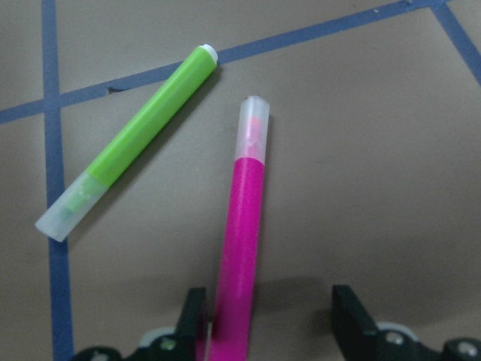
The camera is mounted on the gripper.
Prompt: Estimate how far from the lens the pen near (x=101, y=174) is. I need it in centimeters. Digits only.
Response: 18

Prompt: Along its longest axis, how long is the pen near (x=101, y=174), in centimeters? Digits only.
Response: 13

